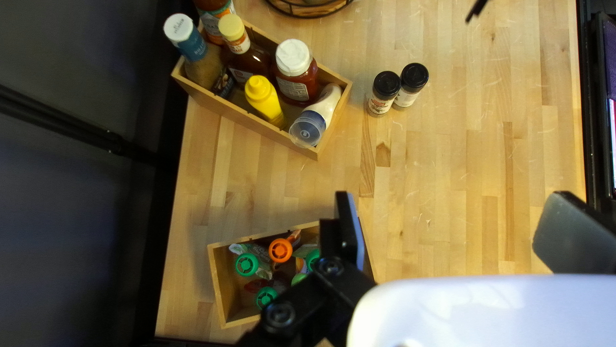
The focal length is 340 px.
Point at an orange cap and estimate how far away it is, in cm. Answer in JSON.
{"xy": [281, 248], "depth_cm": 45.7}
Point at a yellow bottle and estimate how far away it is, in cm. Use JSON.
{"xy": [261, 96], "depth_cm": 52.2}
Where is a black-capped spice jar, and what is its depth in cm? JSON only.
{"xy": [386, 86], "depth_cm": 55.5}
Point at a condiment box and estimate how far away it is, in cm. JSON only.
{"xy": [234, 109], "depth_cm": 57.1}
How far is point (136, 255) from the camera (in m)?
0.797
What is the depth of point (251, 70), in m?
0.554
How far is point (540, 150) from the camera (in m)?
0.630
